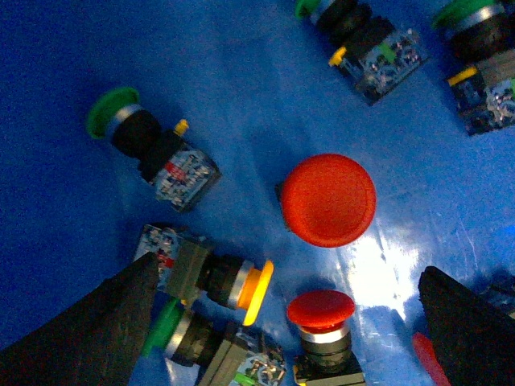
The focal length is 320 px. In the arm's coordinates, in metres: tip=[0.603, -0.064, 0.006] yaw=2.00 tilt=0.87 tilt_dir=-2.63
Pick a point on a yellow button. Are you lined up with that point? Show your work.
Yellow button: at (256, 292)
Spot straight below the gripper: (282, 286)
Error right in the picture: about -0.014 m
Error up in the picture: about -0.006 m
Picture right, in the arm's axes = (cos(yaw), sin(yaw)) = (cos(2.00), sin(2.00)) = (-0.416, 0.909)
Picture up, in the arm's axes = (-sin(yaw), cos(yaw)) = (-0.909, -0.416)
Move = error right * picture right + error up * picture up = -0.014 * (-0.416, 0.909) + (-0.006) * (-0.909, -0.416) = (0.011, -0.010) m
Goal = tip + move = (0.603, -0.064) + (0.011, -0.010) = (0.614, -0.074) m
Distance to move = sqrt(0.011^2 + (-0.010)^2) = 0.015 m
Lined up (within 0.02 m)? 0.015 < 0.02, so yes
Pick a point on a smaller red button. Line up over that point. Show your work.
Smaller red button: at (321, 309)
Spot straight below the gripper: (282, 286)
Error right in the picture: about 0.021 m
Error up in the picture: about -0.013 m
Picture right, in the arm's axes = (cos(yaw), sin(yaw)) = (cos(2.00), sin(2.00)) = (-0.416, 0.909)
Picture up, in the arm's axes = (-sin(yaw), cos(yaw)) = (-0.909, -0.416)
Move = error right * picture right + error up * picture up = 0.021 * (-0.416, 0.909) + (-0.013) * (-0.909, -0.416) = (0.003, 0.024) m
Goal = tip + move = (0.603, -0.064) + (0.003, 0.024) = (0.606, -0.040) m
Distance to move = sqrt(0.003^2 + 0.024^2) = 0.024 m
Already lined up (within 0.02 m)? 0.024 >= 0.02, so no
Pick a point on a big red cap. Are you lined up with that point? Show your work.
Big red cap: at (329, 200)
Spot straight below the gripper: (282, 286)
Error right in the picture: about 0.017 m
Error up in the picture: about 0.026 m
Picture right, in the arm's axes = (cos(yaw), sin(yaw)) = (cos(2.00), sin(2.00)) = (-0.416, 0.909)
Picture up, in the arm's axes = (-sin(yaw), cos(yaw)) = (-0.909, -0.416)
Move = error right * picture right + error up * picture up = 0.017 * (-0.416, 0.909) + 0.026 * (-0.909, -0.416) = (-0.031, 0.005) m
Goal = tip + move = (0.603, -0.064) + (-0.031, 0.005) = (0.572, -0.059) m
Distance to move = sqrt((-0.031)^2 + 0.005^2) = 0.031 m
Lined up (within 0.02 m)? 0.031 >= 0.02, so no
